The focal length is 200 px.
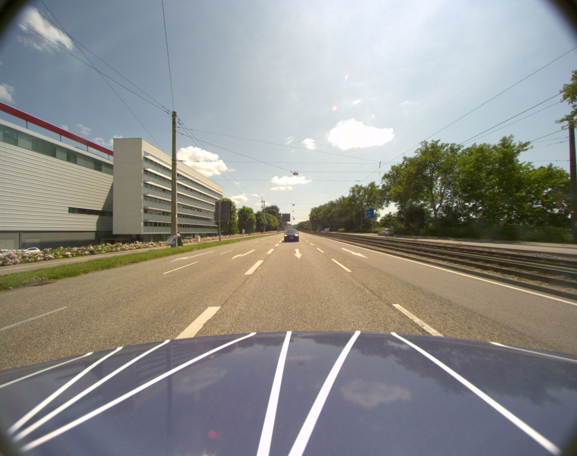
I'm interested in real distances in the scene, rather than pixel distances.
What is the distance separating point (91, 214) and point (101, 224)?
3.80m

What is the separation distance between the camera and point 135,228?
52.0 metres

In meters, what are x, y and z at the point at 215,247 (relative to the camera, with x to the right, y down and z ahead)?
(-7.38, 1.73, 20.21)

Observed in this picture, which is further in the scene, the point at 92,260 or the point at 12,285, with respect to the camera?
the point at 92,260

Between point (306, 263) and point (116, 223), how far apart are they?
6235cm

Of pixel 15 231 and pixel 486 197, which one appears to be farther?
pixel 15 231

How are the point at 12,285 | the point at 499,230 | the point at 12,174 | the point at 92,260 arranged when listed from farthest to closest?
the point at 12,174
the point at 499,230
the point at 92,260
the point at 12,285

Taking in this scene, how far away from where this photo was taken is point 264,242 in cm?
2700

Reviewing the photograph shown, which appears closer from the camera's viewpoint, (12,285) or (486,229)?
(12,285)

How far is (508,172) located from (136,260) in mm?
35850

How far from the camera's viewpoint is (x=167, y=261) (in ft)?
38.2

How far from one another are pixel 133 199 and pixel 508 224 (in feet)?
247

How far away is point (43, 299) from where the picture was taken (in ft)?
17.9

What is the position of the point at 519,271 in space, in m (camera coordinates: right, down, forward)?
(8.51, 1.52, 7.52)

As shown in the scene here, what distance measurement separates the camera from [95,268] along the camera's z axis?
886 cm

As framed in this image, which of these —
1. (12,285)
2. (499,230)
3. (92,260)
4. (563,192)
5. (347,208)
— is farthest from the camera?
(347,208)

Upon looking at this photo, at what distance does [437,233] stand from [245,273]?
123 feet

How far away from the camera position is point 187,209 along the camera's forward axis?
7369 centimetres

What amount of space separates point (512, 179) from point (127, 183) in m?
75.1

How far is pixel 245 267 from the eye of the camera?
8.96 metres

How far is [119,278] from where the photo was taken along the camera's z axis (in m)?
7.63

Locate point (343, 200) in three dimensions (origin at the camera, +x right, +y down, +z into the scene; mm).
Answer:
(18722, -10229, 70994)

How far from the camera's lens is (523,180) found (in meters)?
24.4
